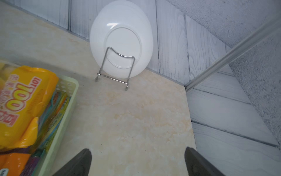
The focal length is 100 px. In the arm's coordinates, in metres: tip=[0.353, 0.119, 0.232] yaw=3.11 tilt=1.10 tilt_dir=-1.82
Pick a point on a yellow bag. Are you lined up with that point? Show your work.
Yellow bag: at (26, 98)
Where the gripper would land if it went straight down: (106, 158)
Error right in the picture ≈ -0.161 m
Error up in the picture ≈ 0.073 m
Picture right, in the arm's axes = (cos(yaw), sin(yaw)) = (cos(3.11), sin(3.11)) = (-1.000, 0.032)
Picture up, in the arm's axes = (-sin(yaw), cos(yaw)) = (-0.032, -1.000)
Move = error right * picture right + error up * picture up = -0.161 * (-1.000, 0.032) + 0.073 * (-0.032, -1.000) = (0.159, -0.078) m
Goal = tip + move = (0.353, 0.119) + (0.159, -0.078) = (0.512, 0.041) m
Distance to move = sqrt(0.159^2 + (-0.078)^2) = 0.177 m
Lined up (within 0.02 m)? 0.177 >= 0.02, so no
